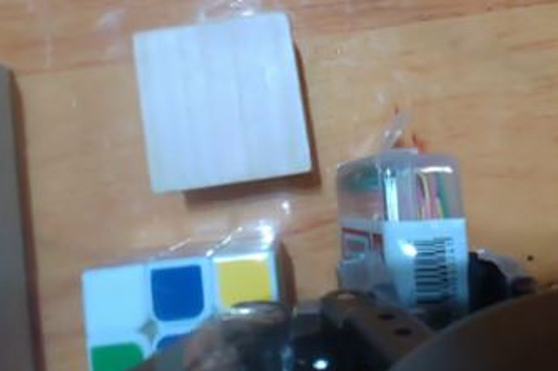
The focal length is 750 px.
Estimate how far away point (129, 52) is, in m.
0.28
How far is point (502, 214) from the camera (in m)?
0.27
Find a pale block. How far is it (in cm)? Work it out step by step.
Position in the image: (214, 67)
Endpoints: (209, 24), (232, 182)
Size in the image = sqrt((232 - 209)^2 + (182 - 24)^2) = 160 px
True size: about 4.8 cm
Distance from the camera = focal length * true size / size in the image = 750 * 4.8 / 160 = 22.5 cm
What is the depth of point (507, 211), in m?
0.27
